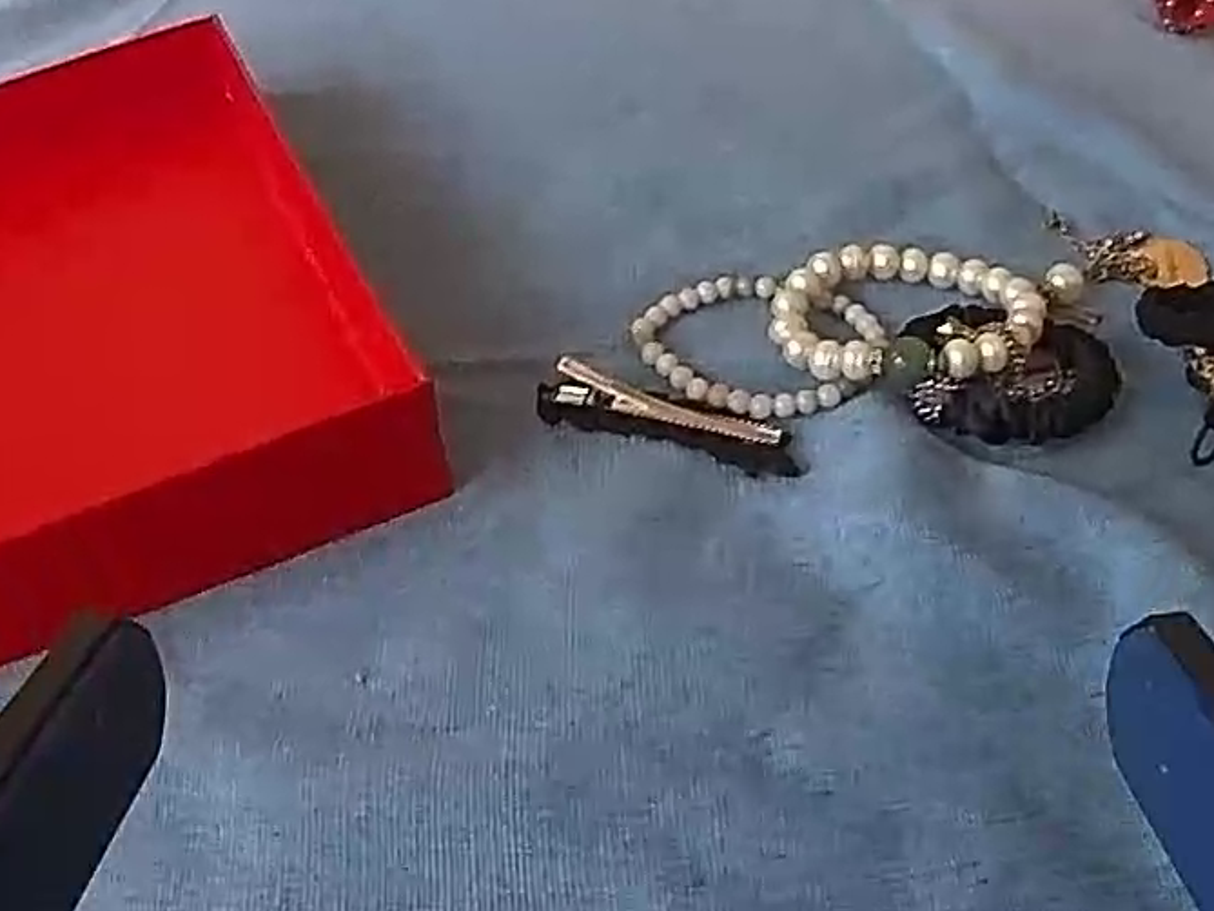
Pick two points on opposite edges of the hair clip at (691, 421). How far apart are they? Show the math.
True span ≈ 6.3 cm
Edge pixels: (539, 385), (791, 446)
Span in pixels = sqrt((791 - 539)^2 + (446 - 385)^2) = 259 px
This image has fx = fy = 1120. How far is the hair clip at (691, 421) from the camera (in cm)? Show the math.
Depth = focal length * true span / span in pixels = 1120 * 6.3 / 259 = 27.2 cm
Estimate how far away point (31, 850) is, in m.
0.074
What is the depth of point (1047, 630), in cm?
20.9
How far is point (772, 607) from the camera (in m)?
0.224
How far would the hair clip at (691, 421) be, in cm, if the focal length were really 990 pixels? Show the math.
Depth = focal length * true span / span in pixels = 990 * 6.3 / 259 = 24.1 cm
